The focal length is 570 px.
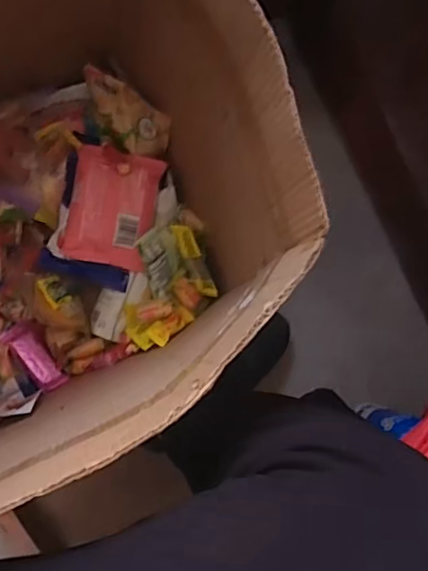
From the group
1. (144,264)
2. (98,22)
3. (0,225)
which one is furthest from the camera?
(0,225)

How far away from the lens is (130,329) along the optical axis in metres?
0.693

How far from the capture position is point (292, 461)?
342 millimetres

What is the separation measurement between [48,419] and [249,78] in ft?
1.240

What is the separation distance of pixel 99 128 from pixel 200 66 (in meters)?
0.226

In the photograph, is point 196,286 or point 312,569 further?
point 196,286

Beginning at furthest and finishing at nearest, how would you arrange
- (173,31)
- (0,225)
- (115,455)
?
(0,225) → (173,31) → (115,455)

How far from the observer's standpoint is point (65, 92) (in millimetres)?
718

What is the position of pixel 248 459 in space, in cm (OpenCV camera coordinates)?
(2.3, 11.4, 36.7)

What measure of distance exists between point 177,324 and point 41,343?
0.179 meters

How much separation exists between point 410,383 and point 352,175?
31.4cm

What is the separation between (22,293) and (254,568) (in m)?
0.487

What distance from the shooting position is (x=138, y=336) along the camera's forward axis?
0.685m

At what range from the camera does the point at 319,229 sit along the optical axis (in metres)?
0.392

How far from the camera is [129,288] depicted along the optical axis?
0.710 metres

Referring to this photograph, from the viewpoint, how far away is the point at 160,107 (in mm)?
665

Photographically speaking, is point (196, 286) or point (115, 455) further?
point (196, 286)

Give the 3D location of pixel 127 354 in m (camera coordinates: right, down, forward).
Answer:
(-0.107, 0.085, 0.690)

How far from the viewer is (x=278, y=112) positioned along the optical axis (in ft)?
1.338

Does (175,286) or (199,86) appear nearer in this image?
(199,86)

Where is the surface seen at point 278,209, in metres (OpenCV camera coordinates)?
(0.050, -0.059, 0.456)

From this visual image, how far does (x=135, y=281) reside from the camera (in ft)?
2.331

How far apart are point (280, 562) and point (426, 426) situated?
361mm
